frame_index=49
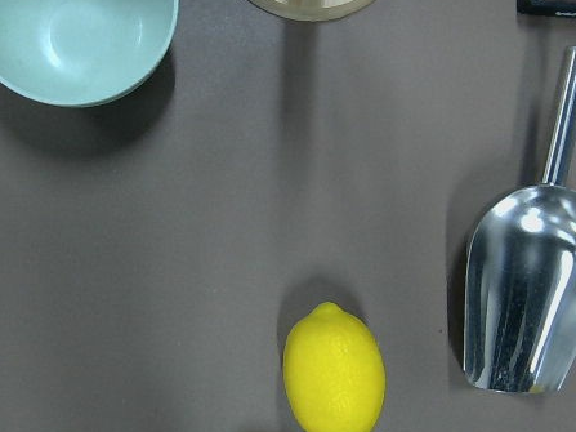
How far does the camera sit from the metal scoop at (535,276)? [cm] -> 41.9 centimeters
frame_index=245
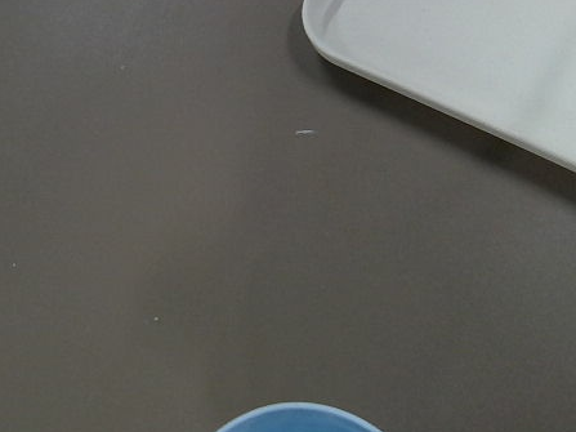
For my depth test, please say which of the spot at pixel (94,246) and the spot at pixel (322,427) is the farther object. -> The spot at pixel (94,246)
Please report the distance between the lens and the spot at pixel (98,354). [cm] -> 27.0 centimeters
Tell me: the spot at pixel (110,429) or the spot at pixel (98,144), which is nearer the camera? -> The spot at pixel (110,429)
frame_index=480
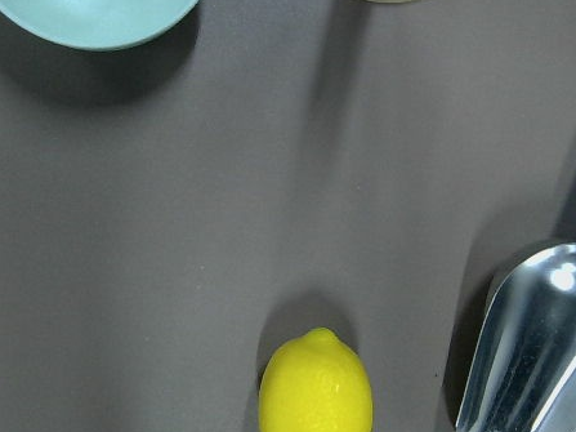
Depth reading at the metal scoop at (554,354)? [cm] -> 37.6 centimeters
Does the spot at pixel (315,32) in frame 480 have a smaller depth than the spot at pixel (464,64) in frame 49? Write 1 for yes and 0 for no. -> 1
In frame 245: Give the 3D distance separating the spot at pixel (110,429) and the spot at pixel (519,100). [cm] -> 23.9 centimeters
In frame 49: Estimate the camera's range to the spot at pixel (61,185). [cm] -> 40.9 centimeters
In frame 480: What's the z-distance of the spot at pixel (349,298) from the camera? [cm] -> 38.1 centimeters
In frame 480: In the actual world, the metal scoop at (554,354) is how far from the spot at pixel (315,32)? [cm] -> 24.7 centimeters
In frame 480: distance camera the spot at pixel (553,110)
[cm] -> 40.4 centimeters
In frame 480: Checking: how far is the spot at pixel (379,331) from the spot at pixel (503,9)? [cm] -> 22.4 centimeters
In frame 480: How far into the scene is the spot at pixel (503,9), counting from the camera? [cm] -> 39.8 centimeters
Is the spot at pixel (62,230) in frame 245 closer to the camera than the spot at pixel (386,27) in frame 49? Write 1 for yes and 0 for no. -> 1
